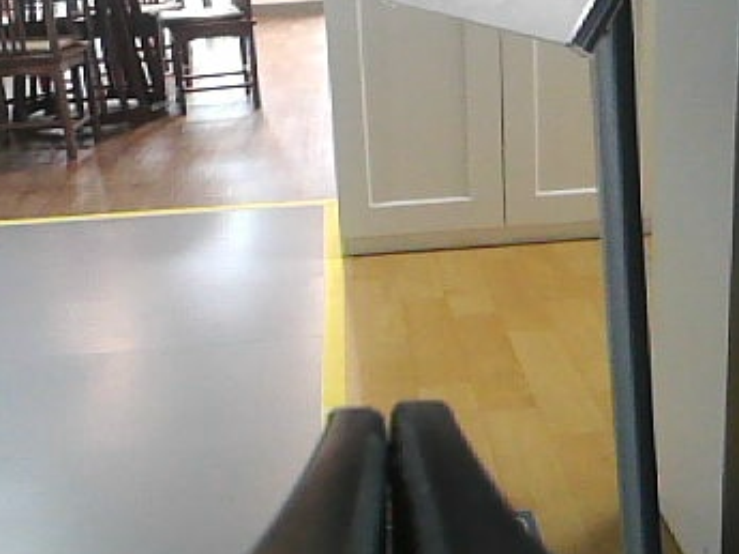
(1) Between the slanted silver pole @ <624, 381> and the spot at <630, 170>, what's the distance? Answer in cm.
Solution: ~13.5 cm
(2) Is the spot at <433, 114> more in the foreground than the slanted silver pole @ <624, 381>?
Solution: no
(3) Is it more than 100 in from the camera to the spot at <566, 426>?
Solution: no
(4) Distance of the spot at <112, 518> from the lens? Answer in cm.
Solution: ~179.5 cm
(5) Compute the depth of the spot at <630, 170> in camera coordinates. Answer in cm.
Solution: ~66.6 cm
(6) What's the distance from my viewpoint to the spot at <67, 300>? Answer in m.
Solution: ~2.756 m
